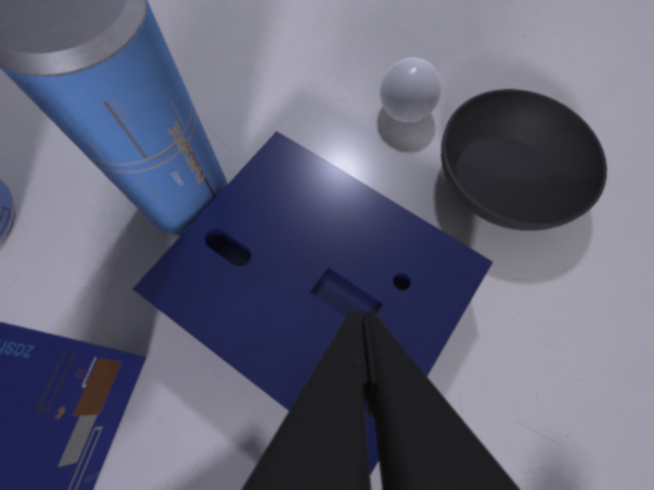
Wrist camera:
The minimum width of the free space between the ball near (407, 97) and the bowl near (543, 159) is 16 millimeters.
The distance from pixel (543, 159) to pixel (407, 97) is 100 millimeters.
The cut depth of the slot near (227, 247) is 17 millimeters.
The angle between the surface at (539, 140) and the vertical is 45 deg.
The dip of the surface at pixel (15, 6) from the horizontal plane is 0 deg.
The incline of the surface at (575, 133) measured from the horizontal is 74 deg.
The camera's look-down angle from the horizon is 69 deg.
